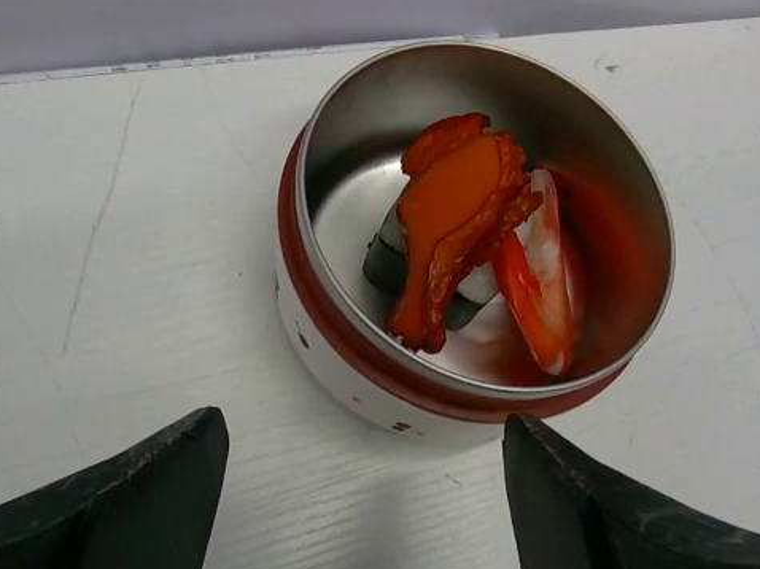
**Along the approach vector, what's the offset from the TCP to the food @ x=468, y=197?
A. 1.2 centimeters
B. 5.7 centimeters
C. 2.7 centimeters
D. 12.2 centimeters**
B.

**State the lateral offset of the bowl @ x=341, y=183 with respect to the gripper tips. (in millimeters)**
10 millimeters left

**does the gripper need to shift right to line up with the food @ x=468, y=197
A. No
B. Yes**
B.

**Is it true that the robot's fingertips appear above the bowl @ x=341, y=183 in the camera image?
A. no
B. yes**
A.

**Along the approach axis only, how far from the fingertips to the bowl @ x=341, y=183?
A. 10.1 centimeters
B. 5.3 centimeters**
A.

